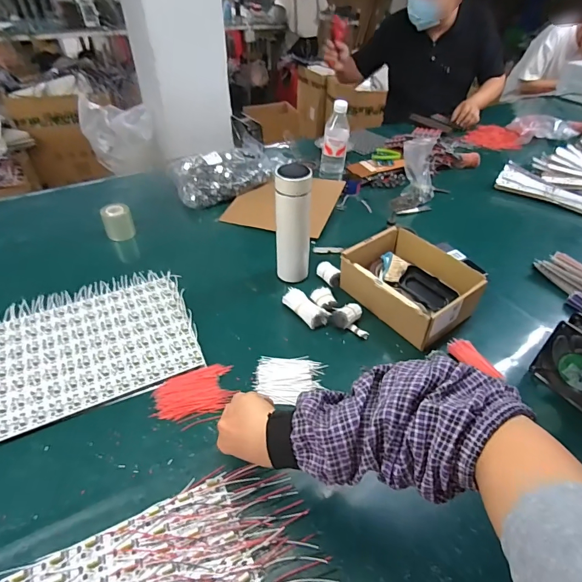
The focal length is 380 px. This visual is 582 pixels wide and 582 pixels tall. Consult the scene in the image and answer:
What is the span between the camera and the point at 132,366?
619 millimetres

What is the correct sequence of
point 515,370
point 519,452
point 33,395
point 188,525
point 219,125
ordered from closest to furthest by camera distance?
point 519,452
point 188,525
point 33,395
point 515,370
point 219,125

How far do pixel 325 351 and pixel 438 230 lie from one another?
0.560m

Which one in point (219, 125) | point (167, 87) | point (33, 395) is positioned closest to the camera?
point (33, 395)

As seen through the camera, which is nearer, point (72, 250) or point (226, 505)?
point (226, 505)

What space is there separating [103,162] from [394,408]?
254.2 cm

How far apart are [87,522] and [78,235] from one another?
0.699 meters

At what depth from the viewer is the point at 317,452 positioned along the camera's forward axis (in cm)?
37.0

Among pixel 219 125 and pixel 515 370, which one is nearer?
pixel 515 370

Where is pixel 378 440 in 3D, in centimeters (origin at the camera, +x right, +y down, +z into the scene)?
(8.0, 13.7, 34.0)

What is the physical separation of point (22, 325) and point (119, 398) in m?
0.256

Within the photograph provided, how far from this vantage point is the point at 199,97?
2.188m

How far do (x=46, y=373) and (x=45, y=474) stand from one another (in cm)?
16.4

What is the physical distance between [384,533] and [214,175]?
89.9 centimetres

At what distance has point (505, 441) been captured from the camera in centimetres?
29.9

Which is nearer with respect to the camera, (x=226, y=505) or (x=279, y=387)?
(x=226, y=505)

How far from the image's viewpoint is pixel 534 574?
0.227 metres

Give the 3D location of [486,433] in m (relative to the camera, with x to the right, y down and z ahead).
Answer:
(0.159, 0.116, 0.299)

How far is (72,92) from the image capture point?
2.289 metres

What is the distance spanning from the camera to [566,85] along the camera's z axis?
7.178 feet

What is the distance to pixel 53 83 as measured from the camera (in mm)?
2289

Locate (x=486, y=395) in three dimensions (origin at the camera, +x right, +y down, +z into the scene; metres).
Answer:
(0.172, 0.092, 0.324)

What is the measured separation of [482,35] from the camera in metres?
1.634
